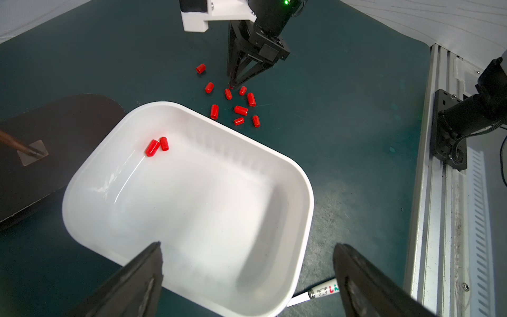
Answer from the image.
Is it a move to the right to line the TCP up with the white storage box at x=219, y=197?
no
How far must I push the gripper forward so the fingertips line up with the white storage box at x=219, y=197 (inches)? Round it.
5 in
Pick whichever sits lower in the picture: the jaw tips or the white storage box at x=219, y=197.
the jaw tips
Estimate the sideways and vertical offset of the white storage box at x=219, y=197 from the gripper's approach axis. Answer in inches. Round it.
left by 2 in / down by 3 in
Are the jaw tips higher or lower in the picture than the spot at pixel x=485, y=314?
higher
